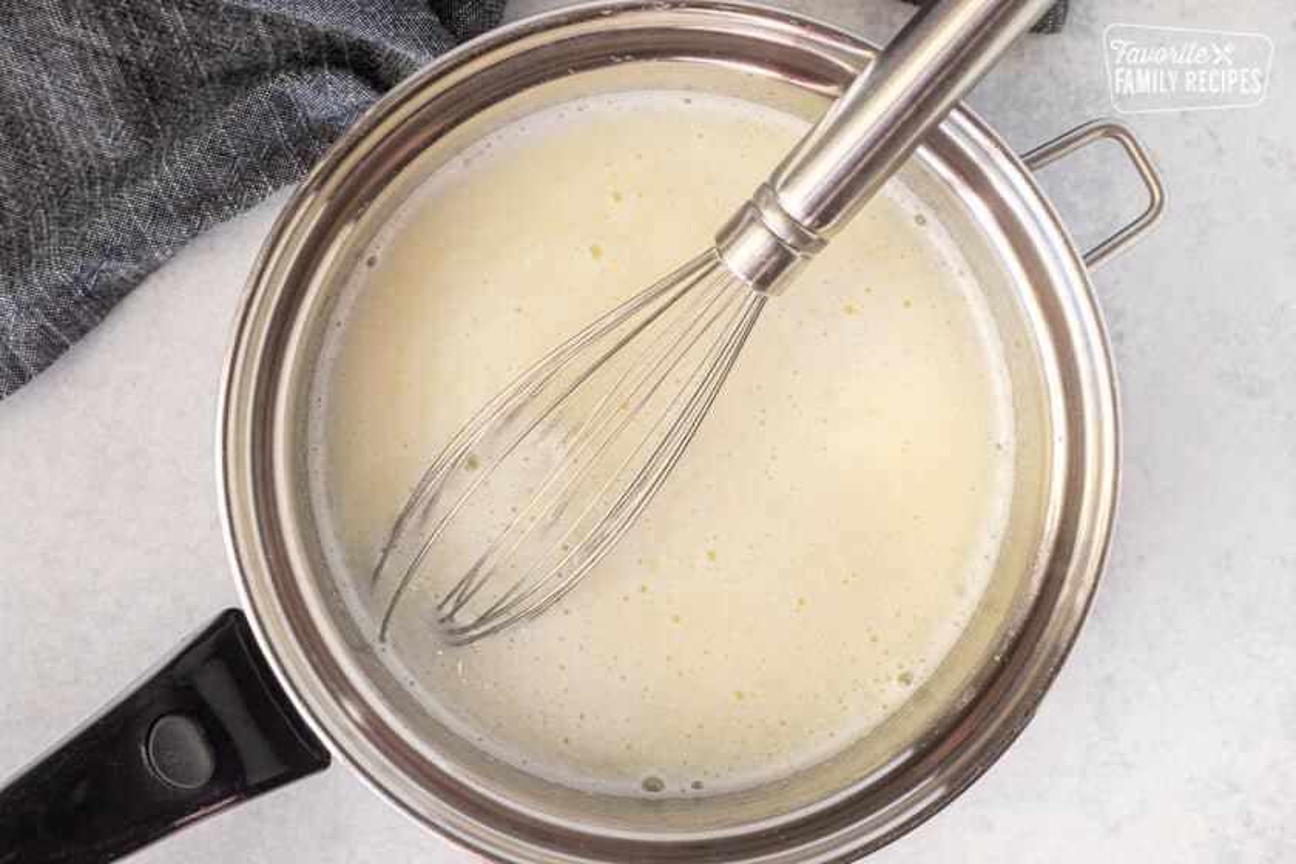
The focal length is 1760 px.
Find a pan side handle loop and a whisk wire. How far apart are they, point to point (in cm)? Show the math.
Pan side handle loop: pixel (1139, 165), depth ≈ 42.7 cm
Whisk wire: pixel (627, 462), depth ≈ 44.9 cm
Gap in the image plane ≈ 14.4 cm
Depth gap = 44.9 - 42.7 = 2.2 cm
Straight-line distance = √(gap in the image plane² + depth gap²) = √(14.4² + 2.2²) = 14.6 cm
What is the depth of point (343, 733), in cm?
42.2
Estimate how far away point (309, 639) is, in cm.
43.3
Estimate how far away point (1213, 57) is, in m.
0.476
